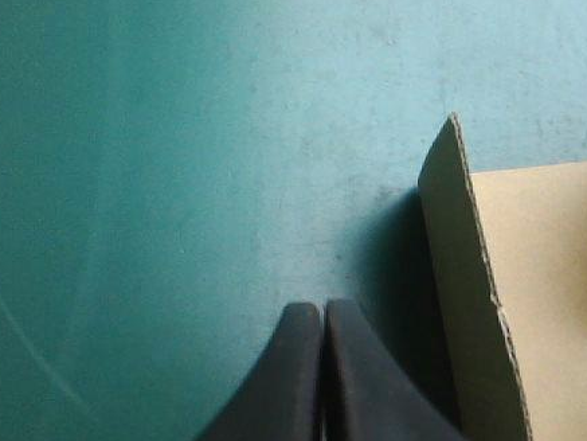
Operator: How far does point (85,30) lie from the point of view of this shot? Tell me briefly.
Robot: The depth at point (85,30) is 277 millimetres.
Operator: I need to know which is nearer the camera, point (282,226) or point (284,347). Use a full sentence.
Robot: Comparing how far point (282,226) and point (284,347) are from the camera, the nearer is point (284,347).
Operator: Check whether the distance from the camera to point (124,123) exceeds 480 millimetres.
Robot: Nope
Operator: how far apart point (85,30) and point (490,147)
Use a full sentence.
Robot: The actual distance between point (85,30) and point (490,147) is close to 178 millimetres.
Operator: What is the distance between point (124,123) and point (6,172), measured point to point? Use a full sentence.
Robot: Measured in 3D, the distance from point (124,123) to point (6,172) is 48 millimetres.
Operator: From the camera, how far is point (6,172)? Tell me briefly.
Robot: The z-distance from the camera to point (6,172) is 260 millimetres.
